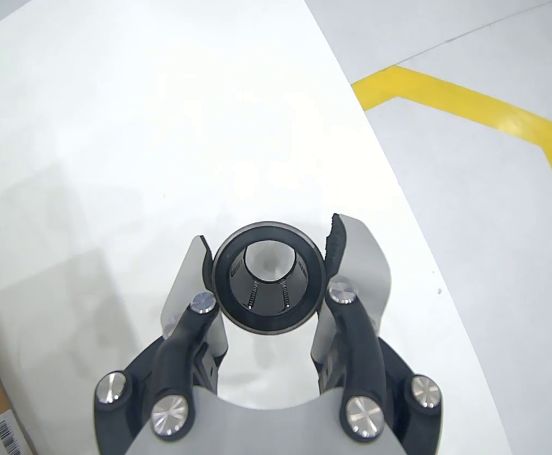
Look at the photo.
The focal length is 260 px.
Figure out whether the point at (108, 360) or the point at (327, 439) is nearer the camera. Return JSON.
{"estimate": "point at (327, 439)"}
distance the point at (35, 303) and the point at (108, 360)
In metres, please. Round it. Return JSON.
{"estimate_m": 0.08}
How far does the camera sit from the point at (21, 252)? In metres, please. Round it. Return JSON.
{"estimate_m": 0.21}
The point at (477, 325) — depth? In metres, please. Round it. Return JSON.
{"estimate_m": 0.73}
